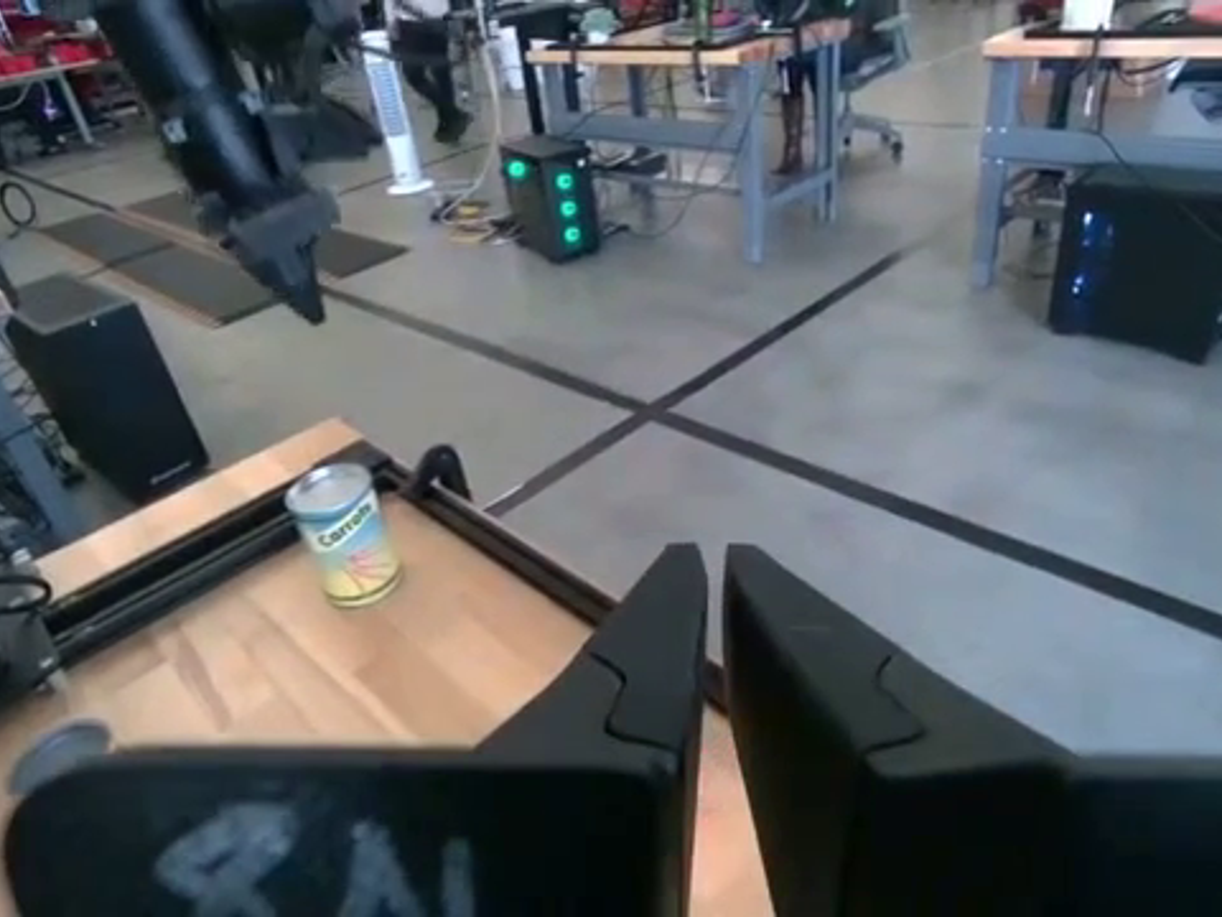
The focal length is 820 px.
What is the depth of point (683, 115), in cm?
414.4
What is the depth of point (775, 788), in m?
0.083
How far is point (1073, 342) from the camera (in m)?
2.742
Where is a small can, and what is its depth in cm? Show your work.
Position in the image: (334, 508)
Opposite edges: (321, 467), (366, 602)
Span in pixels = sqrt((366 - 321)**2 + (602 - 467)**2) = 142 px
Physical span ~ 11.7 cm
Distance = focal length * physical span / span in pixels = 820 * 11.7 / 142 = 67.6 cm
